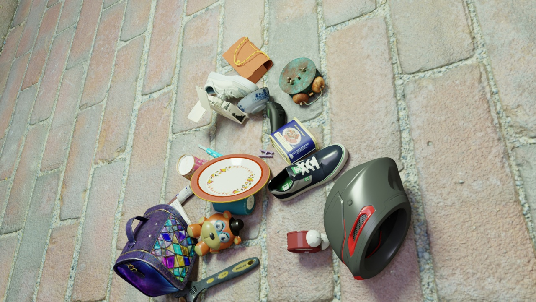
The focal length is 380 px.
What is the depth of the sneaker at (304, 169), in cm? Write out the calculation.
Edge pixels: (270, 192), (348, 153)
Actual size parallel to the image plane ~ 23.3 cm
Size in pixels = sqrt((348 - 270)**2 + (192 - 153)**2) = 87 px
Depth = focal length * actual size / size in pixels = 380 * 23.3 / 87 = 101.8 cm
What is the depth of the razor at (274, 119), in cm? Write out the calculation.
Edge pixels: (267, 101), (273, 132)
Actual size parallel to the image plane ~ 9.5 cm
Size in pixels = sqrt((273 - 267)**2 + (132 - 101)**2) = 32 px
Depth = focal length * actual size / size in pixels = 380 * 9.5 / 32 = 112.8 cm
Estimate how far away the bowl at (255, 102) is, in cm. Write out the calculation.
Edge pixels: (237, 106), (269, 90)
Actual size parallel to the image plane ~ 11.0 cm
Size in pixels = sqrt((269 - 237)**2 + (106 - 90)**2) = 36 px
Depth = focal length * actual size / size in pixels = 380 * 11.0 / 36 = 116.1 cm
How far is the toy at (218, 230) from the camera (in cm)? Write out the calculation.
Edge pixels: (195, 245), (243, 226)
Actual size parallel to the image plane ~ 14.7 cm
Size in pixels = sqrt((243 - 195)**2 + (245 - 226)**2) = 52 px
Depth = focal length * actual size / size in pixels = 380 * 14.7 / 52 = 107.4 cm
